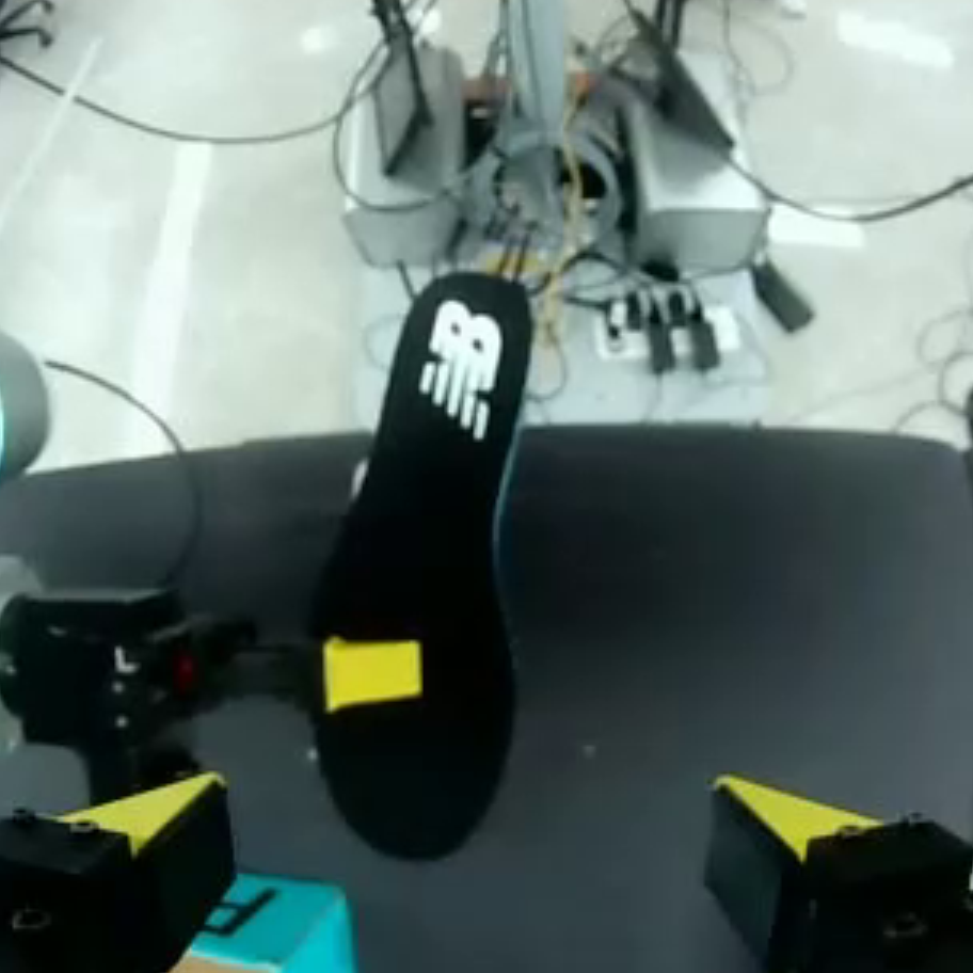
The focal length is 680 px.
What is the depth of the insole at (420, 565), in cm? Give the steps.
Physical span ≈ 6.9 cm
Endpoints: (327, 560), (493, 569)
Span in the image = √((493 − 327)² + (569 − 560)²) = 166 px
Distance from the camera = focal length × physical span / span in the image = 680 × 6.9 / 166 = 28.3 cm
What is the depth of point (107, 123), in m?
1.691
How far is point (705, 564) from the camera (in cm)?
53.0
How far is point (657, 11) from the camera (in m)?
0.953
